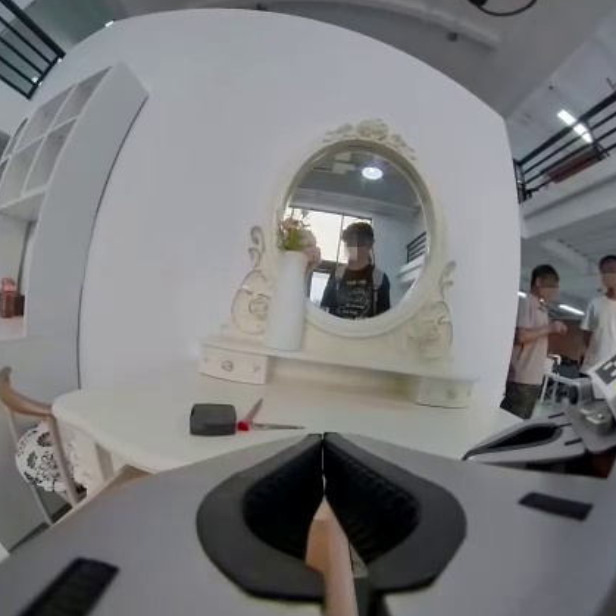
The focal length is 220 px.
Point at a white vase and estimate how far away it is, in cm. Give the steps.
Location: (287, 309)
Edges: (281, 349), (295, 252)
Apparent span = √((295 - 281)² + (349 - 252)²) = 98 px
Actual span ≈ 23.7 cm
Depth = focal length · actual span / apparent span = 220 · 23.7 / 98 = 53.2 cm
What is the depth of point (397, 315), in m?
0.63
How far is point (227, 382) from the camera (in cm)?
48.7
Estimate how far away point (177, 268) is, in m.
0.62
